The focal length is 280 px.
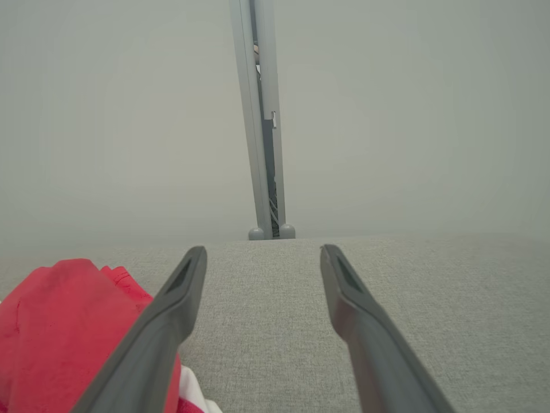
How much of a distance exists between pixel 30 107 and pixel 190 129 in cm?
35.0

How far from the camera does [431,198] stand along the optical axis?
65.4 centimetres

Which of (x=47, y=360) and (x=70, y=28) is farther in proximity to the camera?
(x=70, y=28)

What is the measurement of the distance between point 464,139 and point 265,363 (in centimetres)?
62.2

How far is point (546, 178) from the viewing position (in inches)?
24.62

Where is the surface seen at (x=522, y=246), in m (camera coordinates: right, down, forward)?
(0.303, 0.050, 0.349)

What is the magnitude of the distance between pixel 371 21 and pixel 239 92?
27.0cm

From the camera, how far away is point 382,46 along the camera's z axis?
1.809ft

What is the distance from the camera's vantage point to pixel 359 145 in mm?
618

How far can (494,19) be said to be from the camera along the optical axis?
52.8 centimetres

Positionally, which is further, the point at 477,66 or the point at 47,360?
the point at 477,66

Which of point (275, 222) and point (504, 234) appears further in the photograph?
point (275, 222)

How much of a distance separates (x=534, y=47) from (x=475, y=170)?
23.7 cm

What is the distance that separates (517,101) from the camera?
574mm

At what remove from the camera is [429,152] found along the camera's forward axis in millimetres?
619

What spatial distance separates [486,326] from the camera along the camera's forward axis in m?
0.229

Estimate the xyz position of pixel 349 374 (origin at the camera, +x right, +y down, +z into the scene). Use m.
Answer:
(0.052, 0.118, 0.191)

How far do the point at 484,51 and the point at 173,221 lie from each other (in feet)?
2.382

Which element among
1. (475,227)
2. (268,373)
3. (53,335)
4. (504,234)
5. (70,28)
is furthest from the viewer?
(475,227)

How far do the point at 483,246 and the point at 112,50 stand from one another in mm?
703

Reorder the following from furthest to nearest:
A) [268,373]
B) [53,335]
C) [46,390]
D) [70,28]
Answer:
[70,28], [268,373], [53,335], [46,390]

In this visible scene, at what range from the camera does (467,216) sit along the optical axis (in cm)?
66.7

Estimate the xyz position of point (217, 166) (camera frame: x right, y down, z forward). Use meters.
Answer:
(-0.129, -0.089, 0.634)
